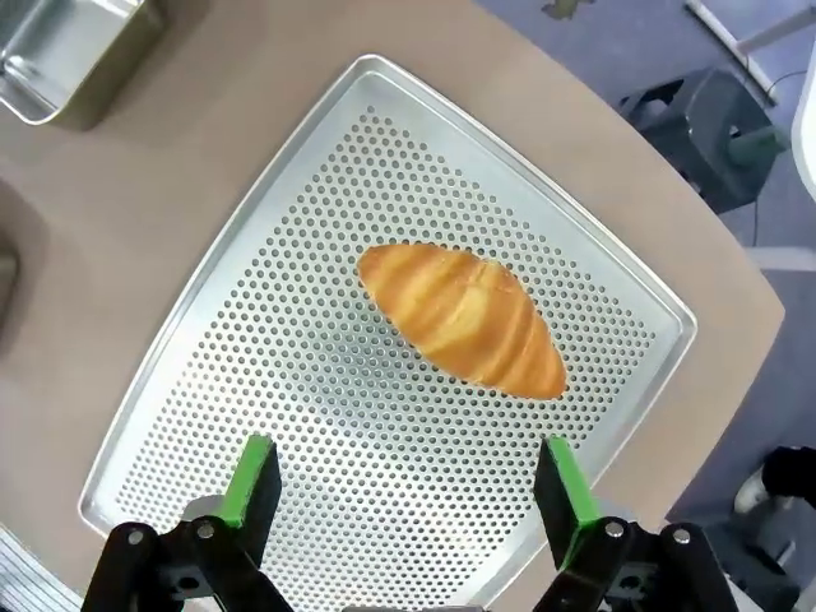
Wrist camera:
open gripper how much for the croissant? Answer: About 6.7 cm.
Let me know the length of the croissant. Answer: About 13.4 cm.
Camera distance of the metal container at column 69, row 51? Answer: About 25.1 cm.
